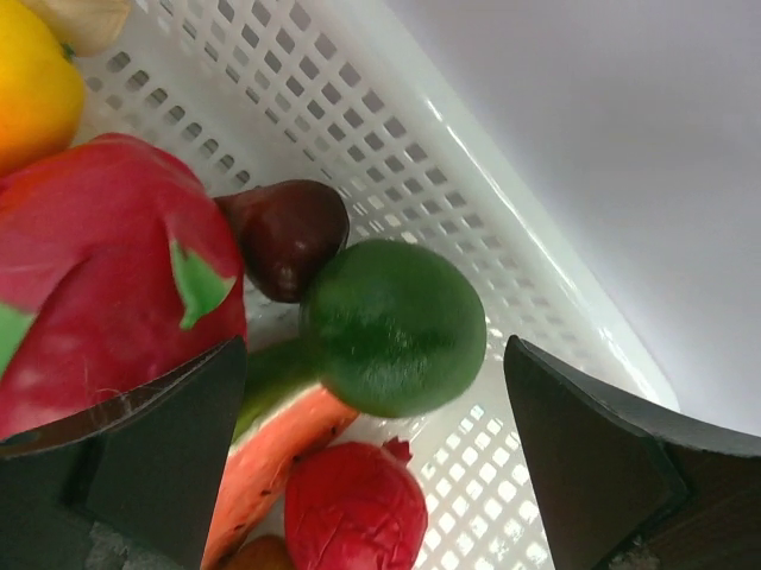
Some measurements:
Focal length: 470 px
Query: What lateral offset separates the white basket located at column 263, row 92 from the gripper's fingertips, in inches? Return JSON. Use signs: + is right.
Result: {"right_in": -1.6}
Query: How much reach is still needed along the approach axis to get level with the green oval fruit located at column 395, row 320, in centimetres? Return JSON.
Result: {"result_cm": 0.8}
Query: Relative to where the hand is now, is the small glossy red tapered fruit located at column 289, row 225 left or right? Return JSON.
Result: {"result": "left"}
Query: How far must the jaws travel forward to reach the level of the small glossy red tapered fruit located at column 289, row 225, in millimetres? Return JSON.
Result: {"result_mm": 47}
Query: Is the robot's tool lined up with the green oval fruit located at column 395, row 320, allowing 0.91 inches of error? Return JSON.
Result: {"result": true}
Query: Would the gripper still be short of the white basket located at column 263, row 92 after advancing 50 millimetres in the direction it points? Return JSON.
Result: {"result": true}
